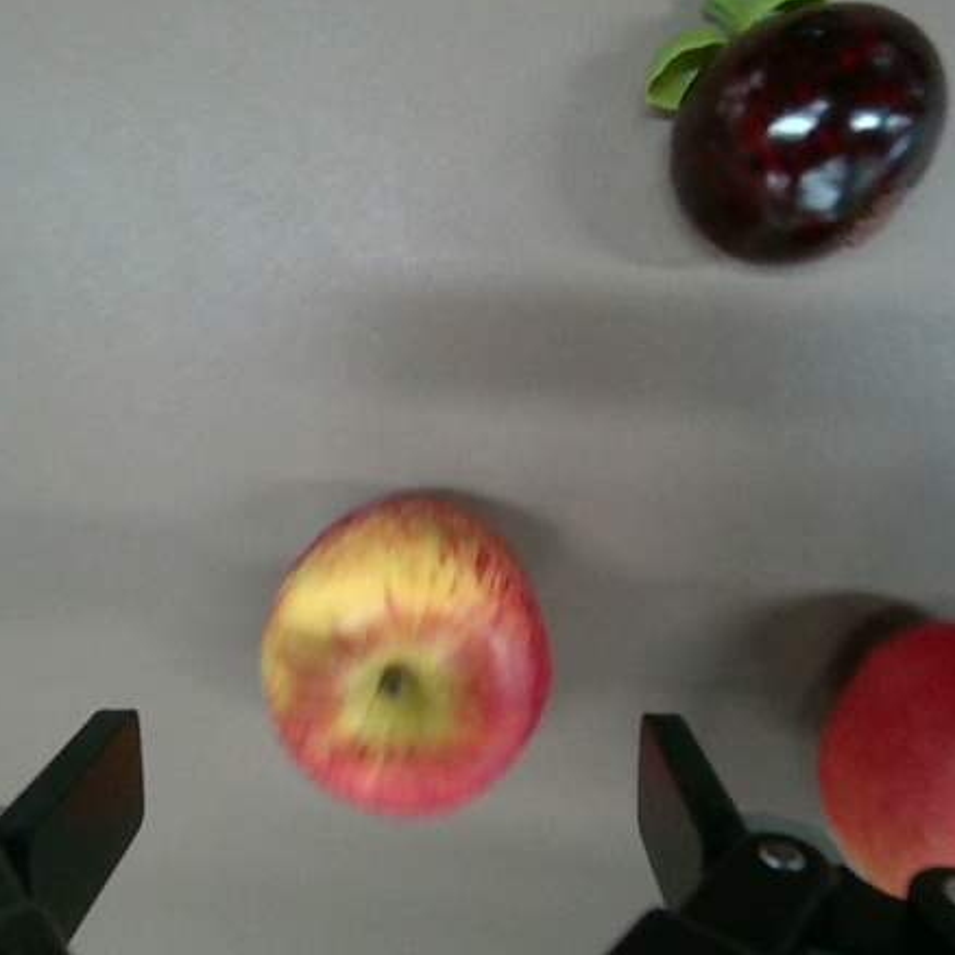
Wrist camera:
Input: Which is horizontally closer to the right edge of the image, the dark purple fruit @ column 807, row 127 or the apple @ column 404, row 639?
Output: the dark purple fruit
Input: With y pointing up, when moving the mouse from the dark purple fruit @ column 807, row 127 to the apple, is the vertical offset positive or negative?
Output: negative
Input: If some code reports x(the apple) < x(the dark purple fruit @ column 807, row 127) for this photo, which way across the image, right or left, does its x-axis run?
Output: right
